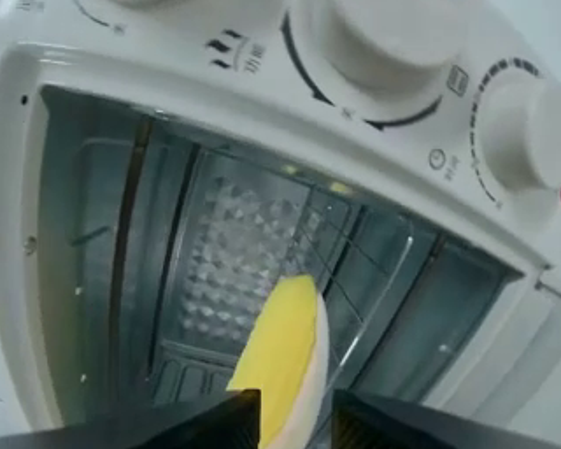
**how far is point [290, 118] from point [319, 39] in real life
Reply in plain English.**
Looks like 0.024 metres.

**Is point [328, 64] further away from the camera than point [518, 379]? (Y/N)**
N

**Work out how far point [328, 64] is from point [518, 379]. Reply in plain English.**
About 0.193 metres apart.

